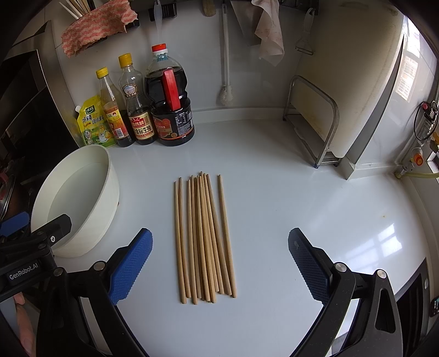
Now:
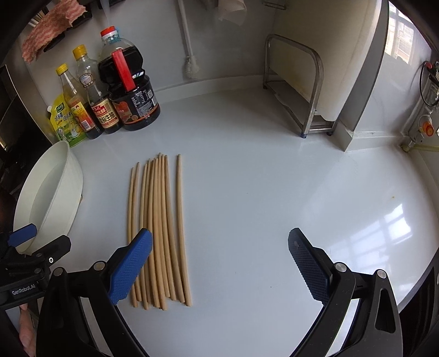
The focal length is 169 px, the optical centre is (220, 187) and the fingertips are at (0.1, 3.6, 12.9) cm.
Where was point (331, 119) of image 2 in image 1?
[340, 156]
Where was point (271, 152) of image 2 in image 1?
[291, 178]
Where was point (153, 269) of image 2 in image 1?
[204, 268]
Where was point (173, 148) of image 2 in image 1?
[210, 167]
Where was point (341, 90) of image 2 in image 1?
[350, 135]
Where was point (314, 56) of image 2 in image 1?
[333, 106]
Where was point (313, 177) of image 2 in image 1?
[322, 199]
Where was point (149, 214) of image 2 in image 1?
[198, 223]
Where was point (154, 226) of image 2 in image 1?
[204, 233]
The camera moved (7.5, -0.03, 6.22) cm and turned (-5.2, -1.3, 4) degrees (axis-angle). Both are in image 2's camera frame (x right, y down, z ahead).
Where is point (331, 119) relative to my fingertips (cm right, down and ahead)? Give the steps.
Same point in image 1: (340, 156)
Lens distortion: too large to triangulate
Depth ≈ 20.8 cm
Right of the camera ≈ 17.6 cm
Down from the camera ≈ -10.7 cm
From the fingertips = (right, down, depth) - fingertips = (17.6, -10.7, 20.8) - (0.1, 3.6, 12.9) = (17.5, -14.3, 7.9) cm
Would the fingertips close on that exact spot? no
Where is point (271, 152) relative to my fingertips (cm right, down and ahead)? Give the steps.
Same point in image 1: (291, 178)
Lens distortion: too large to triangulate
Depth ≈ 27.4 cm
Right of the camera ≈ 8.6 cm
Down from the camera ≈ -5.9 cm
From the fingertips = (right, down, depth) - fingertips = (8.6, -5.9, 27.4) - (0.1, 3.6, 12.9) = (8.5, -9.5, 14.5) cm
Would the fingertips close on that exact spot? no
